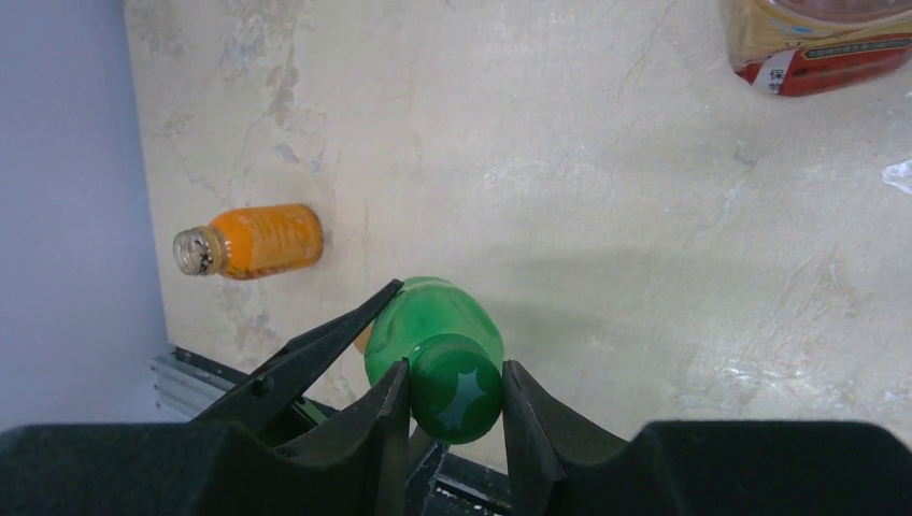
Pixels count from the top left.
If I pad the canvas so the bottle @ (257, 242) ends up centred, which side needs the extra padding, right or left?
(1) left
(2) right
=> 1
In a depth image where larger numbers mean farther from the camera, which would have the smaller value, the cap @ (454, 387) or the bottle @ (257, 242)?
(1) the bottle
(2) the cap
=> 2
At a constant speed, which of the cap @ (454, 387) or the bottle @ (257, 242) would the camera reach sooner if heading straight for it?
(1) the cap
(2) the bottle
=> 1
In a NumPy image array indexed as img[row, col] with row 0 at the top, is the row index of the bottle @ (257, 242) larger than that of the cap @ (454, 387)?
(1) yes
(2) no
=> 2
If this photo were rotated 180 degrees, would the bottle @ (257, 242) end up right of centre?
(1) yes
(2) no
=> 1
